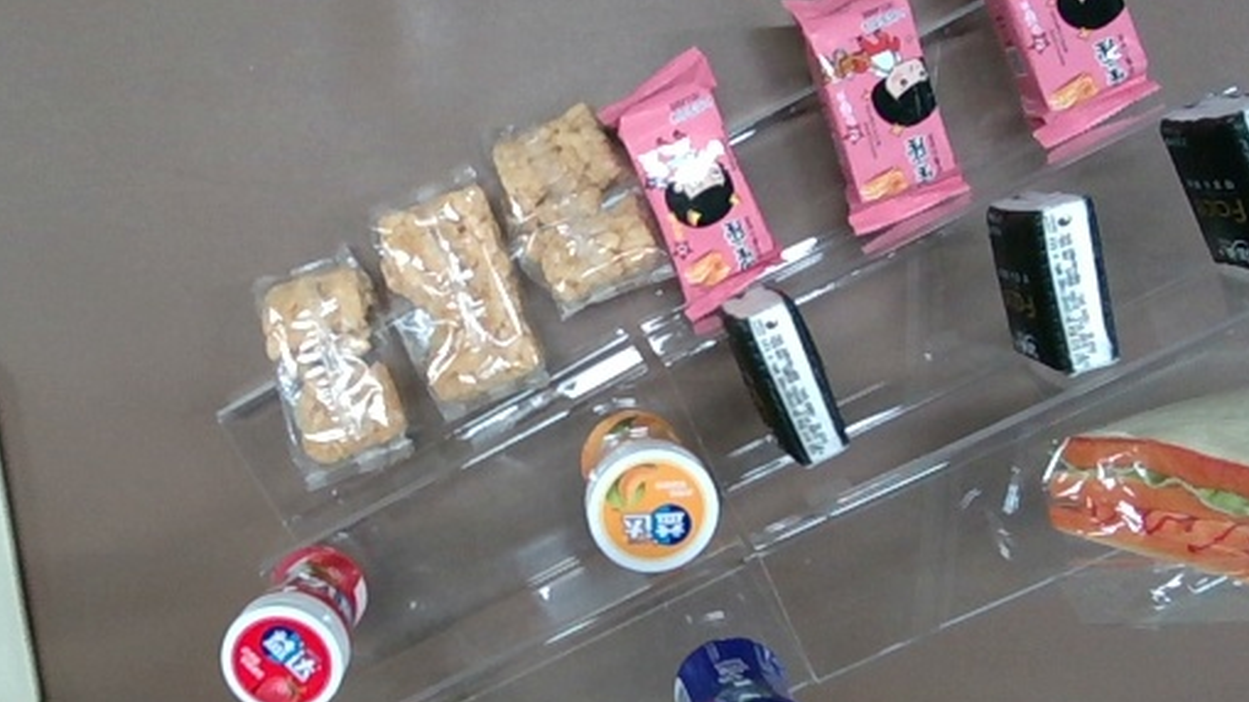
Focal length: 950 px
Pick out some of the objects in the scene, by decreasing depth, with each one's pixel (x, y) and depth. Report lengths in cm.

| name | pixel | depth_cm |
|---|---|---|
| packaged brown cracker | [344, 408] | 51.5 |
| packaged brown cracker | [465, 325] | 50.8 |
| packaged brown cracker | [577, 214] | 49.5 |
| pink snack packet | [673, 128] | 46.3 |

